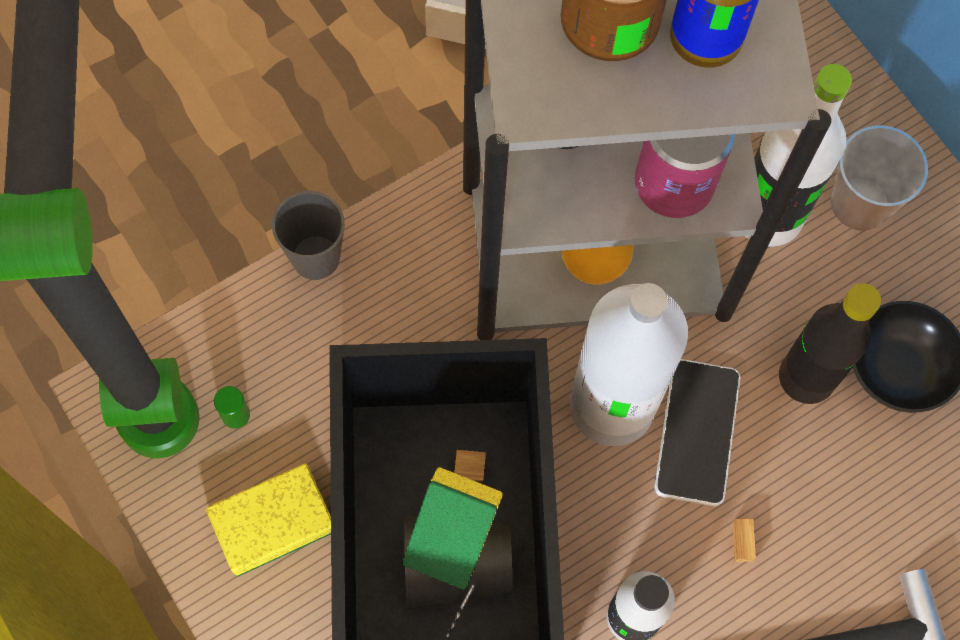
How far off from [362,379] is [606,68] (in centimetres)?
43.1

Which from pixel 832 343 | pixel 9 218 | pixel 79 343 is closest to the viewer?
pixel 9 218

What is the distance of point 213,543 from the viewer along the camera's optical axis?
59.65 inches

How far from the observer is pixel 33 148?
1.099 meters

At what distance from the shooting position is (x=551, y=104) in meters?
1.183

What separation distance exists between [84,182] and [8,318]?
259 mm

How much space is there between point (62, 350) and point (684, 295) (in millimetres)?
1217

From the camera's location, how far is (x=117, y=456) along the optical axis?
154.3 cm

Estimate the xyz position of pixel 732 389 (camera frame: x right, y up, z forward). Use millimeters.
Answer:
(258, -71, 1568)

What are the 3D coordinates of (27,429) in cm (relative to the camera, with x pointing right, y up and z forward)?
(-70.6, -17.1, 239.2)

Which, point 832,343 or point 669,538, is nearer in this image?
point 832,343

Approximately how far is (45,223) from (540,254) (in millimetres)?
656

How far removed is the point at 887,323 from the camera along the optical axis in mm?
1590

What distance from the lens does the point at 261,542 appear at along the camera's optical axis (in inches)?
58.49

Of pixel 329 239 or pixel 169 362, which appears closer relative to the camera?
pixel 169 362

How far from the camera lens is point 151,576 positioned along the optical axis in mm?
2319

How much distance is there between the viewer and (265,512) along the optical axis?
1.495 meters
